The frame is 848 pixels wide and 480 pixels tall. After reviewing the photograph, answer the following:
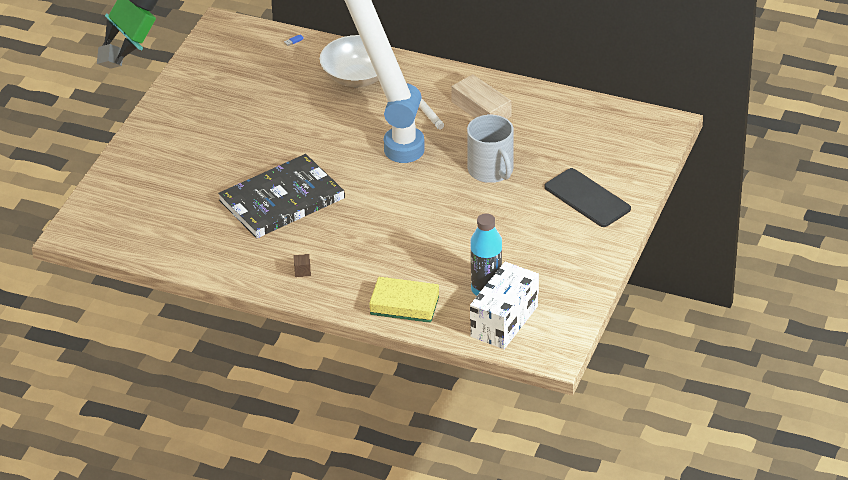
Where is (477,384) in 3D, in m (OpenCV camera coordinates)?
(0.110, 0.296, 5.401)

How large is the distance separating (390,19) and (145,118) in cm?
71.5

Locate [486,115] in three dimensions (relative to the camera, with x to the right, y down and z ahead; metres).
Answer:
(0.112, -0.223, 4.722)

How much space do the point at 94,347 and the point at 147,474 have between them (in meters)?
0.39

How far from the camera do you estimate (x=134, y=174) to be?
4.76 metres

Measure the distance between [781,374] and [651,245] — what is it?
15.24 inches

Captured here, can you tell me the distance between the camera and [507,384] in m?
5.40

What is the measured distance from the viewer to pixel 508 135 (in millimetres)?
4727

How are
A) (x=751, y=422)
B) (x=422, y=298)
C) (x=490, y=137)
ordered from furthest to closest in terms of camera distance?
1. (x=751, y=422)
2. (x=490, y=137)
3. (x=422, y=298)

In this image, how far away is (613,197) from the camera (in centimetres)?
467.2

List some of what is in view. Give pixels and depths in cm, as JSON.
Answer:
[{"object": "mug", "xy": [490, 148], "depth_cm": 466.9}, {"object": "marker", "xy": [431, 114], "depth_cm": 484.8}]

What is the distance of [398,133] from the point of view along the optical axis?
473.9 cm

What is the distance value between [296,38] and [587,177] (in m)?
0.68

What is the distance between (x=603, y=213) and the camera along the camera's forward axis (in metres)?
4.64

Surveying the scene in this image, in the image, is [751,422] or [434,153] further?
[751,422]

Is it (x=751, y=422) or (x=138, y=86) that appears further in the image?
(x=138, y=86)

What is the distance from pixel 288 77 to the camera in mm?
4962

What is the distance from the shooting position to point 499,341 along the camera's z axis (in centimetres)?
439.3
